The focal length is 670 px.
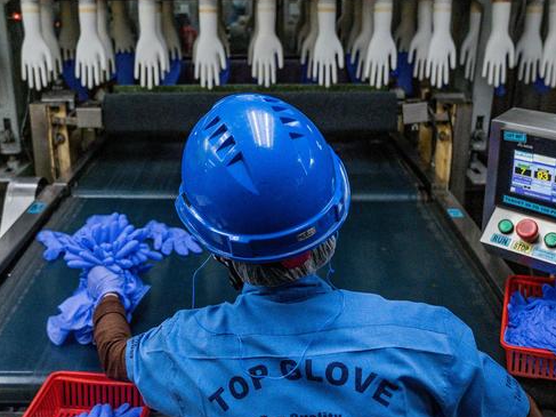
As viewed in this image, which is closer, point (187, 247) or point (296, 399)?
point (296, 399)

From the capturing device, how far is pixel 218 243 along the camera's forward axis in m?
0.89

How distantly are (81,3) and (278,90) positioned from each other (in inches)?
30.3

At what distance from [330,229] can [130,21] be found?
1994mm

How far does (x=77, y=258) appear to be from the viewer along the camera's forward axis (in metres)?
1.64

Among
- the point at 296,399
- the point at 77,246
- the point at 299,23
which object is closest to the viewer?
the point at 296,399

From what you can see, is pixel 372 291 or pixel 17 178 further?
pixel 17 178

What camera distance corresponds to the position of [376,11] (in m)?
2.21

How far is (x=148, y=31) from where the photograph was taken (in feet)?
7.23

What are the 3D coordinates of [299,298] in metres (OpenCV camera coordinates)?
(0.03, 0.12, 0.88)

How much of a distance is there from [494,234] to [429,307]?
2.27 ft

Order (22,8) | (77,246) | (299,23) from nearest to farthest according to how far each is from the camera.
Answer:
(77,246) < (22,8) < (299,23)

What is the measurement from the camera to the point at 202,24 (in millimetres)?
2196

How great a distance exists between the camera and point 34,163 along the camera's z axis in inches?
103

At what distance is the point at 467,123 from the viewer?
2.51 meters

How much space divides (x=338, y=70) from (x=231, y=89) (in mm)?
560

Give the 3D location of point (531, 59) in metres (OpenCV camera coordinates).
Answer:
(0.87, -0.51, 2.29)

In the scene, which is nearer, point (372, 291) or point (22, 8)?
point (372, 291)

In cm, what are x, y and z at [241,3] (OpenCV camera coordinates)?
(-21, -117, 389)

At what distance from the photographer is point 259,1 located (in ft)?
7.20

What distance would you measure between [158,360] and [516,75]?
3.39 m

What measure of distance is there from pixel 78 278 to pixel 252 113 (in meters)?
1.05

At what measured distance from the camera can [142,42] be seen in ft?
7.24
